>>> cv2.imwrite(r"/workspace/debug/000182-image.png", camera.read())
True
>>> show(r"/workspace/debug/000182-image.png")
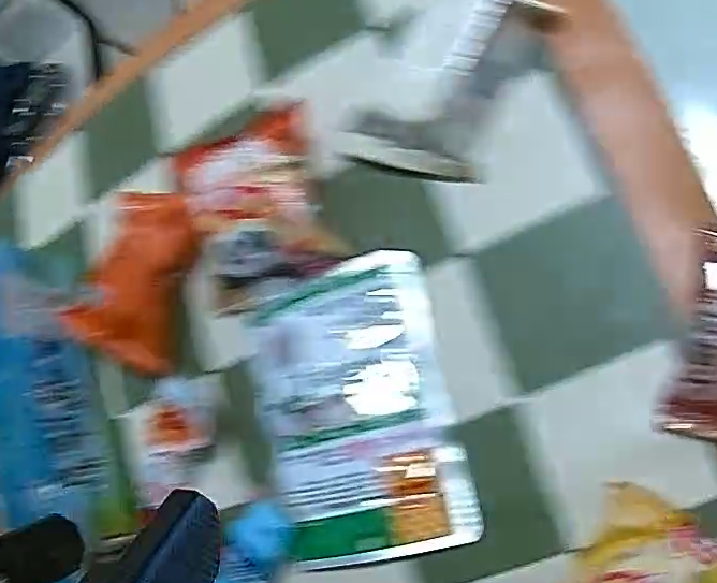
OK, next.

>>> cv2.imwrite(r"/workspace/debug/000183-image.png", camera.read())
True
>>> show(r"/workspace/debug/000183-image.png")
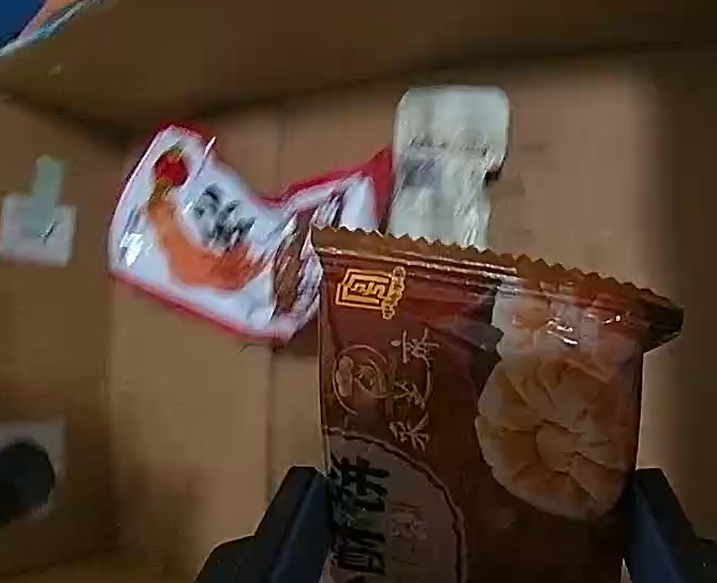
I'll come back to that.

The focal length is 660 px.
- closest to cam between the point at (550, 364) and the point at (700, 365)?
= point at (550, 364)
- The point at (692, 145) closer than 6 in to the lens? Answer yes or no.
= No
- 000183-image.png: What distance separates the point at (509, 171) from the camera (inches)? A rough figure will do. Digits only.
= 10
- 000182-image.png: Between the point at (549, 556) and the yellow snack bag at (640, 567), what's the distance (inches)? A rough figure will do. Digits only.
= 2
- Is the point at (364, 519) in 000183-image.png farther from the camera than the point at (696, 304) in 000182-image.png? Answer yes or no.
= No
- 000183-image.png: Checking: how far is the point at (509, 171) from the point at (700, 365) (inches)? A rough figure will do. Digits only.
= 4
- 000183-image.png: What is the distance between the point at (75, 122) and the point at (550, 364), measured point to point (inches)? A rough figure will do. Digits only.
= 13
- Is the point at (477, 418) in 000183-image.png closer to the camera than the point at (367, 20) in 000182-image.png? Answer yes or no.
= Yes
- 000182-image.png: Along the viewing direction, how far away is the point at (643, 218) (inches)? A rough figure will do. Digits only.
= 12
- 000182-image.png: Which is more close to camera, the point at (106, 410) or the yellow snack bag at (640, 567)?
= yellow snack bag at (640, 567)
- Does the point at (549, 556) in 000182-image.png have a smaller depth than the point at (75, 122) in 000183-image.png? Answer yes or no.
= Yes
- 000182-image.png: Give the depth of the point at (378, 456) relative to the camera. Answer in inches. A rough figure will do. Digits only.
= 13
